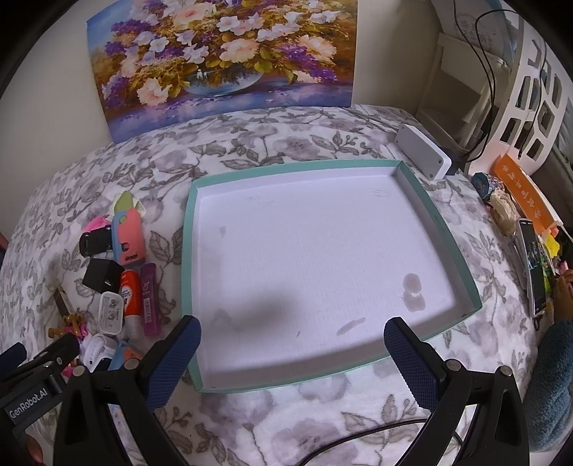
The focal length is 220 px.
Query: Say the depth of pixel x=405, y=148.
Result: approx. 33.2 cm
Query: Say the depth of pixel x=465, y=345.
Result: approx. 17.6 cm
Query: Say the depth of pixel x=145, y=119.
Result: approx. 36.0 cm
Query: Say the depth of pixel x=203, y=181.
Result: approx. 24.7 cm
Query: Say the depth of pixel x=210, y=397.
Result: approx. 15.8 cm
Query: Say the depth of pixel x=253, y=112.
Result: approx. 39.5 cm
